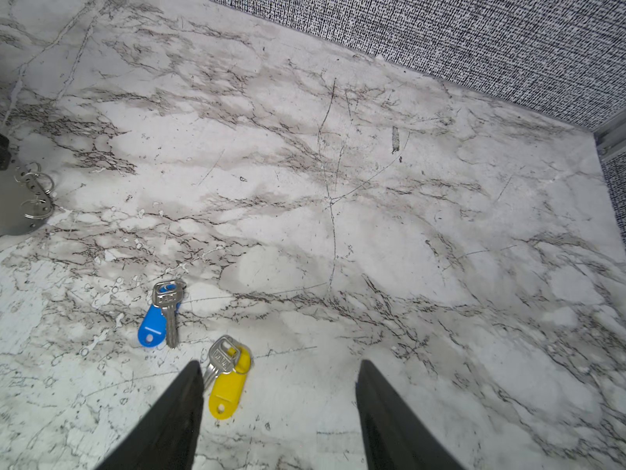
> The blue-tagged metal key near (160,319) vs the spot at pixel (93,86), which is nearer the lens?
The blue-tagged metal key near (160,319).
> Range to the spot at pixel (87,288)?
Approx. 20.6 centimeters.
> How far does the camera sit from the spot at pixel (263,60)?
Approx. 36.4 centimeters.
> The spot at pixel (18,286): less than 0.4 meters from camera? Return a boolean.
True
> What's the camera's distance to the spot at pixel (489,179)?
Approx. 36.0 centimeters.
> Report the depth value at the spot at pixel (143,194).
Approx. 24.8 centimeters.
